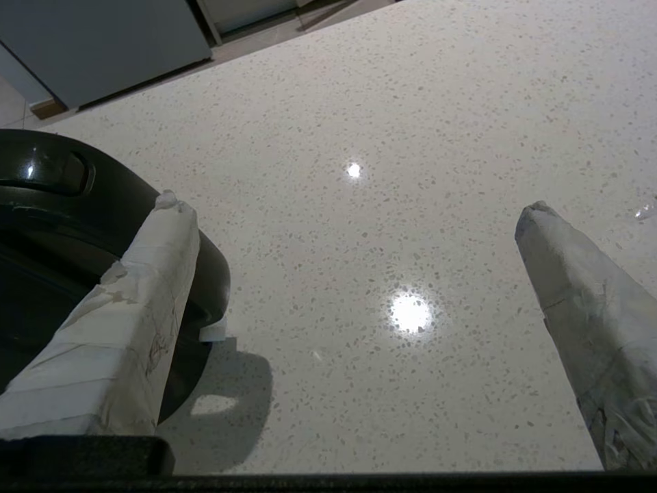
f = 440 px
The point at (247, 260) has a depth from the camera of 0.354 m.
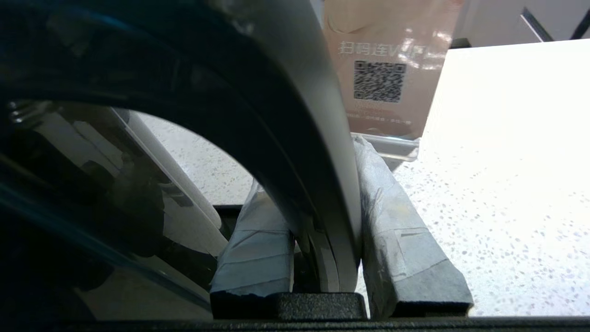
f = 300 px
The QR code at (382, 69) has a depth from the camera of 0.261 m.
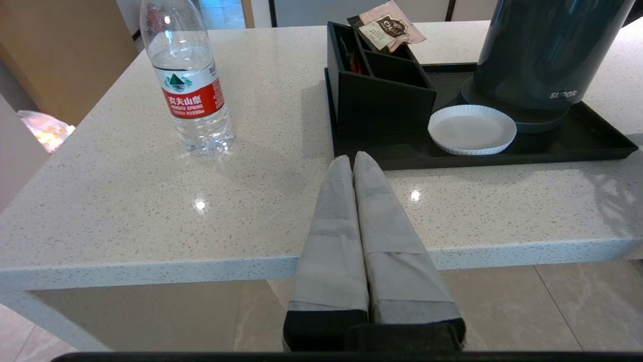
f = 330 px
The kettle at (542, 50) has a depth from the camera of 0.361 m.
